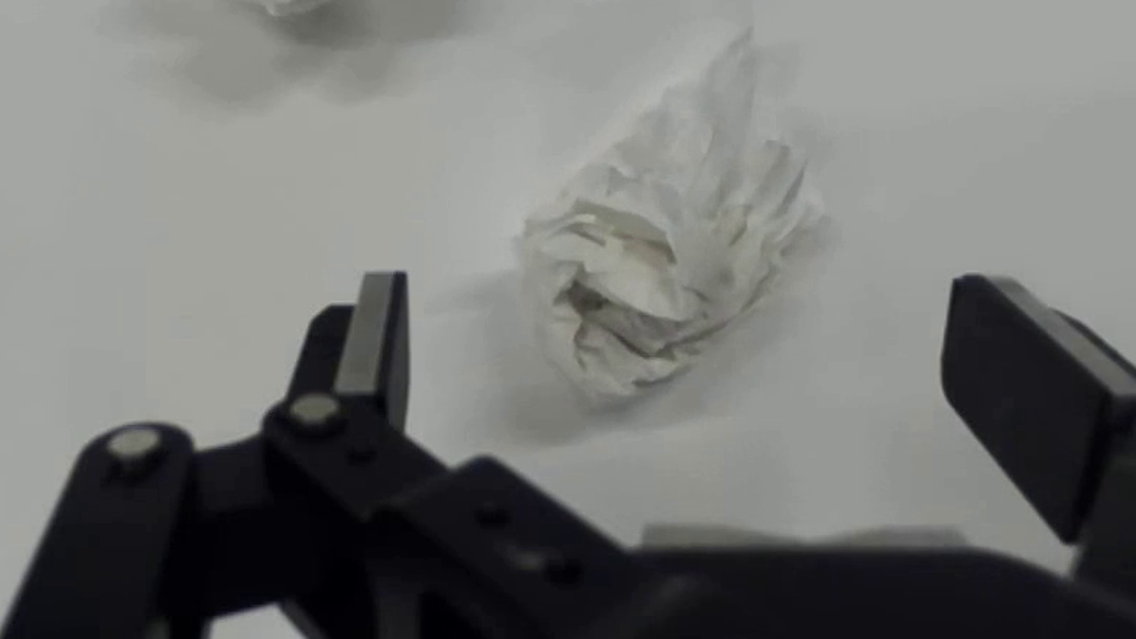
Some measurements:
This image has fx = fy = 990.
What's the white tissue at 656,243's width? Answer: About 43 millimeters across.
Guess how far the white tissue at 656,243 is from the lens. Answer: That's 177 millimeters.
